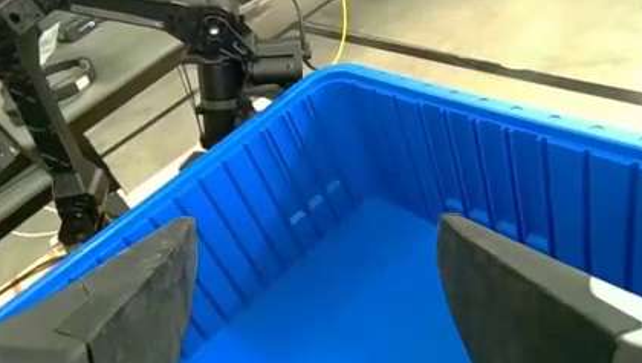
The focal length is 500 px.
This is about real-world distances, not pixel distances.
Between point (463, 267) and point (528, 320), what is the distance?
20mm

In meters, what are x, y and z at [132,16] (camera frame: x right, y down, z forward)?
(-0.224, -0.196, 0.558)

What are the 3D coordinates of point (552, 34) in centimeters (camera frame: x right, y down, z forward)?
(109.5, -70.1, 241.1)

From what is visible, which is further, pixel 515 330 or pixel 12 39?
pixel 12 39

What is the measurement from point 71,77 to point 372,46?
2158 mm

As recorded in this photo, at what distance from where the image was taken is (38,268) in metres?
0.831

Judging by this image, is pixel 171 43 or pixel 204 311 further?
pixel 171 43

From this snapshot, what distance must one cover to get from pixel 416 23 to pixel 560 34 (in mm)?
809

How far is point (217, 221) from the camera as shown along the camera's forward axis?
49.6 cm

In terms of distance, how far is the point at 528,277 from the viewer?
0.078 metres

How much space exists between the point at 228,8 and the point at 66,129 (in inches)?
10.79

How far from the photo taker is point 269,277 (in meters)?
0.560

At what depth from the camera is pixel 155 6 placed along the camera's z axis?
1.828 feet

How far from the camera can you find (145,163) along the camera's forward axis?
2689mm

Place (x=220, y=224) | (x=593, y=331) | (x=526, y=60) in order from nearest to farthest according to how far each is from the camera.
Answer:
1. (x=593, y=331)
2. (x=220, y=224)
3. (x=526, y=60)

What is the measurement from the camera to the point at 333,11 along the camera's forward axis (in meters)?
3.453

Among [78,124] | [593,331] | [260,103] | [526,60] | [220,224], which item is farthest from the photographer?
[526,60]

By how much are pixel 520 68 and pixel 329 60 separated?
1.091 meters

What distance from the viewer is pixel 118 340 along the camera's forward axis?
6.5cm

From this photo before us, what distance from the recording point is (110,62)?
3.532 feet

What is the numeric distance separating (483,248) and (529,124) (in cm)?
34.2

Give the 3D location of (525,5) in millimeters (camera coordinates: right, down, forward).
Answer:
(1083, -940, 2683)

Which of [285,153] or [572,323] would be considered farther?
[285,153]
